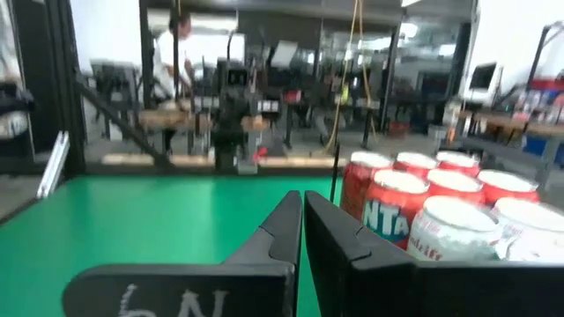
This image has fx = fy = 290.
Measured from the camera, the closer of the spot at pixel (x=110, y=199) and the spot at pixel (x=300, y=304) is the spot at pixel (x=300, y=304).
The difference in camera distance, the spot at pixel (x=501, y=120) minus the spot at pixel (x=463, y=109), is -0.66 m.
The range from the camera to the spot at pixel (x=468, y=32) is 3.81 m.
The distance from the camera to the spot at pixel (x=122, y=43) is 2.85 m.
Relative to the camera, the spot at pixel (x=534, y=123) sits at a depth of 2.64 m.
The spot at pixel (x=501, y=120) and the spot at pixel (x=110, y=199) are 3.54 m apart.
